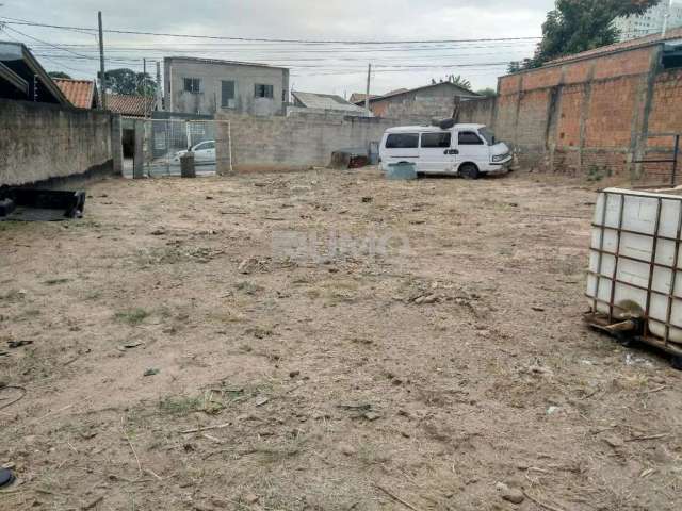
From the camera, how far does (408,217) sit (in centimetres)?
990

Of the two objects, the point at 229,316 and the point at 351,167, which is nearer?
the point at 229,316

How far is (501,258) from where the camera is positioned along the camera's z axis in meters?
6.74

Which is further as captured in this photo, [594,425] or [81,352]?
[81,352]

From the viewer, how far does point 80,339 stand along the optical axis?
4.00 m

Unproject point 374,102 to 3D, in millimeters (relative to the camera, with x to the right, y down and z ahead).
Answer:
(2529, -11523, 40406)

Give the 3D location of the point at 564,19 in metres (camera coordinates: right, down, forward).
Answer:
(10.64, -11.25, 25.55)

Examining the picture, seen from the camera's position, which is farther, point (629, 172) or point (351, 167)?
point (351, 167)

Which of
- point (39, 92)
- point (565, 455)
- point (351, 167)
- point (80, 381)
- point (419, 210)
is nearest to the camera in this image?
point (565, 455)

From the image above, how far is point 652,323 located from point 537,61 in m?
27.5

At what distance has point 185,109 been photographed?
39062 millimetres

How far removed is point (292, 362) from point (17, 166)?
8.63 meters

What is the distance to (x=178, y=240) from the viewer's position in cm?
761

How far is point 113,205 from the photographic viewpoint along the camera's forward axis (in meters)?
10.9

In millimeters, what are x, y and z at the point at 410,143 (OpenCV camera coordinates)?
(2197, -3538, 16875)

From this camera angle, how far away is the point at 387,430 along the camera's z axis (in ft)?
9.18

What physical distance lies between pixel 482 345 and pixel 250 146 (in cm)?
1726

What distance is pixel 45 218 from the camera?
8.55 meters

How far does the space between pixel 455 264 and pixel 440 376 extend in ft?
10.3

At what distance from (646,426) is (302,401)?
187cm

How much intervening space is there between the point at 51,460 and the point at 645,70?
609 inches

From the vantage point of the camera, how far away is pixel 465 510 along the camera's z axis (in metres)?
2.23

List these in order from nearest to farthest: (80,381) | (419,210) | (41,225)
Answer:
(80,381), (41,225), (419,210)
